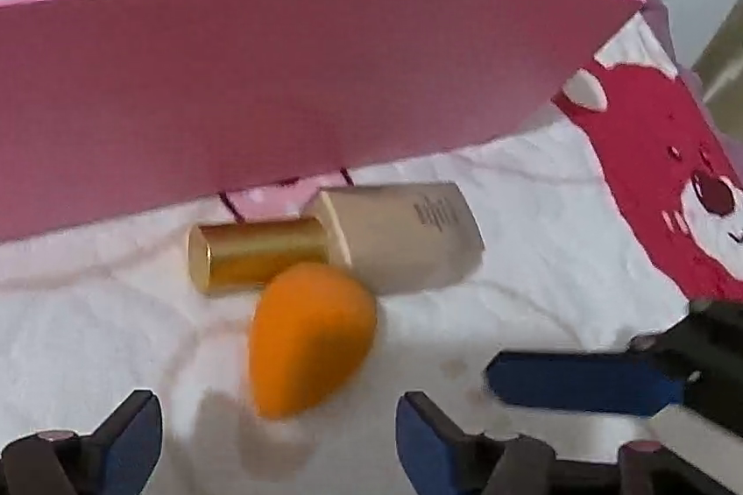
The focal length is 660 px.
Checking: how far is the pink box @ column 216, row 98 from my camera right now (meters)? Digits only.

0.185

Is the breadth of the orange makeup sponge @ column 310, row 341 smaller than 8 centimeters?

Yes

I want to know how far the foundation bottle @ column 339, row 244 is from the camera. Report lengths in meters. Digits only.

0.225

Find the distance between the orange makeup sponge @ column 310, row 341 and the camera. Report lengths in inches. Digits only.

7.9

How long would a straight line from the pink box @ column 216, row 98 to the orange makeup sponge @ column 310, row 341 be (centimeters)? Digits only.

7.8

